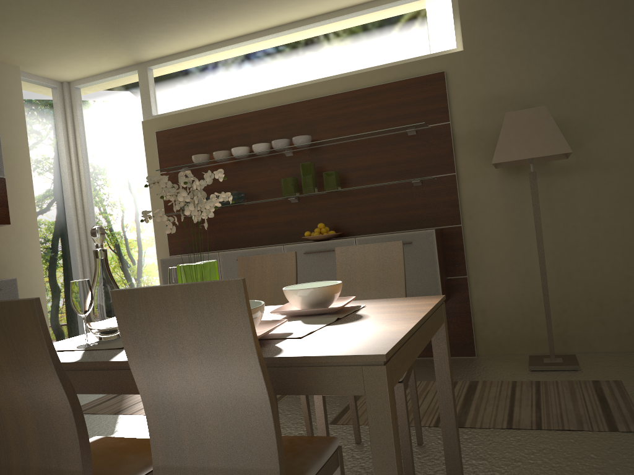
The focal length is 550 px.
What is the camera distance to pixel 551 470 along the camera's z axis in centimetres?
230

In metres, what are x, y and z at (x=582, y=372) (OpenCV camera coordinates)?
(1.75, 0.89, 3.61)

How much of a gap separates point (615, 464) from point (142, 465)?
190cm

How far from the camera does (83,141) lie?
5824 mm

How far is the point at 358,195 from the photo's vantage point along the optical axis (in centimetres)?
459

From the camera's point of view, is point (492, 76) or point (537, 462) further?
point (492, 76)

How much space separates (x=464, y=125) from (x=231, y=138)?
2.06m

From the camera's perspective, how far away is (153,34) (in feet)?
15.8

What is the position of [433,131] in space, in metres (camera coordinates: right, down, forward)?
(0.92, -0.84, 4.34)

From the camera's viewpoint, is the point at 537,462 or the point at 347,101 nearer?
the point at 537,462

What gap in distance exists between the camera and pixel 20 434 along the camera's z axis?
4.94ft

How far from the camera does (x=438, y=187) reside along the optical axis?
435 cm

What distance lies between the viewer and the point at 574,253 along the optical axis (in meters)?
4.05

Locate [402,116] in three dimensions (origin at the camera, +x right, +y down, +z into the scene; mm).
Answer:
(691, -975, 4423)

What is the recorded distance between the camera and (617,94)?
3.90 m

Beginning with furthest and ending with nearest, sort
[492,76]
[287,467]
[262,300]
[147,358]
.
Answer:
[492,76]
[262,300]
[287,467]
[147,358]

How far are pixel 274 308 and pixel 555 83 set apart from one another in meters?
2.91

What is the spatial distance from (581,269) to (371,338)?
308 centimetres

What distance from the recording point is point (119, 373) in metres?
1.63

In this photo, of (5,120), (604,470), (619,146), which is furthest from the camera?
(5,120)

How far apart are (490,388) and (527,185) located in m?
1.58

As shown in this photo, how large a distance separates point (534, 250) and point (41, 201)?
180 inches

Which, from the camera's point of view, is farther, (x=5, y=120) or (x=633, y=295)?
(x=5, y=120)
